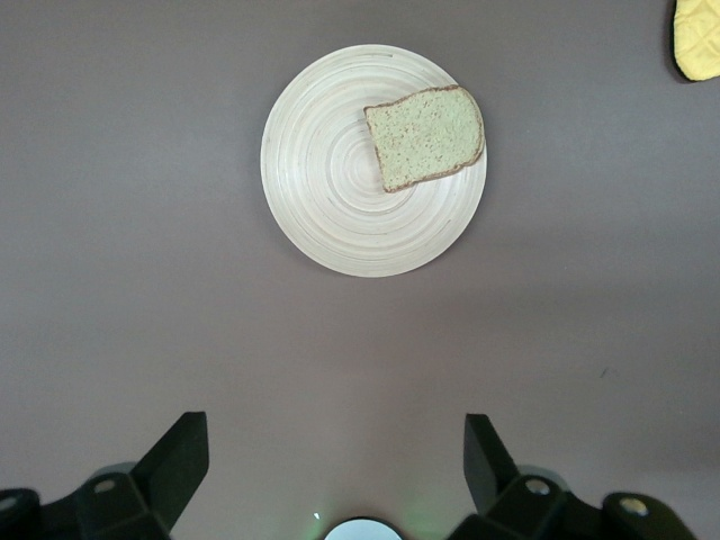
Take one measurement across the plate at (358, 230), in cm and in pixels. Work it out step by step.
True size ≈ 31.1 cm
Opposite edges: (321, 59), (420, 266)
Size in the image = √((420 - 321)² + (266 - 59)²) = 229 px
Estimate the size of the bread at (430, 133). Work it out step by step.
True size ≈ 14.0 cm
Opposite edges: (376, 150), (481, 119)
Size in the image = √((481 - 376)² + (150 - 119)²) = 109 px
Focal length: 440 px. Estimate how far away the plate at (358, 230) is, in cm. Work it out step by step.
Distance from the camera = focal length × true size / size in the image = 440 × 31.1 / 229 = 59.8 cm
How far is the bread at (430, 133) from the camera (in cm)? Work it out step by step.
Distance from the camera = focal length × true size / size in the image = 440 × 14.0 / 109 = 56.5 cm
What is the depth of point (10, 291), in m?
0.680
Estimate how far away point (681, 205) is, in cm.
61.8
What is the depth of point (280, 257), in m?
0.658
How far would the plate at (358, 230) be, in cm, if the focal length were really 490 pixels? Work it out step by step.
Distance from the camera = focal length × true size / size in the image = 490 × 31.1 / 229 = 66.5 cm
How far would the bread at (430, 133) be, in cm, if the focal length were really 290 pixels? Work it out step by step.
Distance from the camera = focal length × true size / size in the image = 290 × 14.0 / 109 = 37.2 cm
